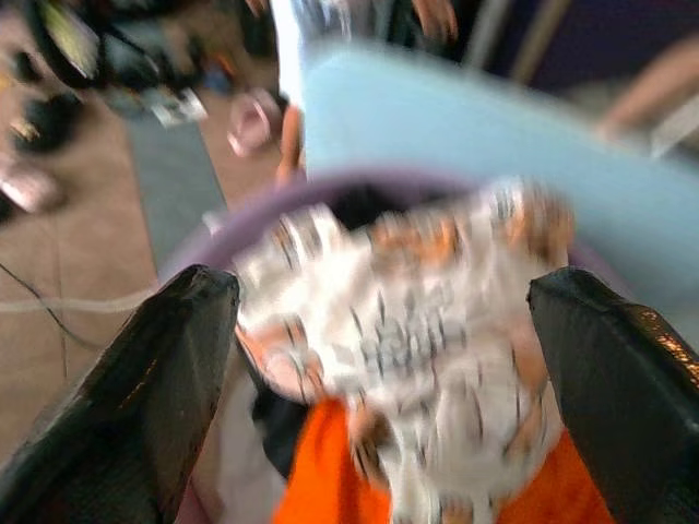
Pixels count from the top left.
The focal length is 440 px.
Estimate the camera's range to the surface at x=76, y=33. About 1141 mm
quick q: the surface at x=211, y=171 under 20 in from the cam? Nope
